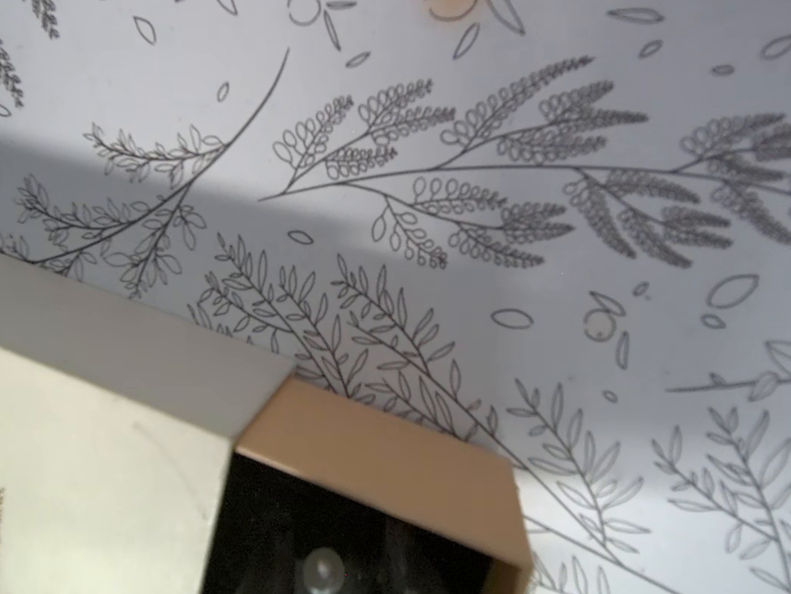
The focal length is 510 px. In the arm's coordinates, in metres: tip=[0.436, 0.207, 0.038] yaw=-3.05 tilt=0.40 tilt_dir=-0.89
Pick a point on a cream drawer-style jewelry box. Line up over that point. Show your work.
Cream drawer-style jewelry box: at (29, 421)
Where the gripper would land: (359, 484)
Gap right in the picture ≈ -0.054 m
Gap up in the picture ≈ 0.024 m
Picture right, in the arm's axes = (cos(yaw), sin(yaw)) = (cos(-3.05), sin(-3.05)) = (-0.996, -0.091)
Picture up, in the arm's axes = (-sin(yaw), cos(yaw)) = (0.091, -0.996)
Move = gap right × picture right + gap up × picture up = -0.054 × (-0.996, -0.091) + 0.024 × (0.091, -0.996) = (0.056, -0.019) m
Target = tip + move = (0.436, 0.207) + (0.056, -0.019) = (0.492, 0.188) m
Length of the move = √(0.056² + (-0.019)²) = 0.059 m
Lined up to begin with (within 0.02 m)? 0.059 ≥ 0.02, so no
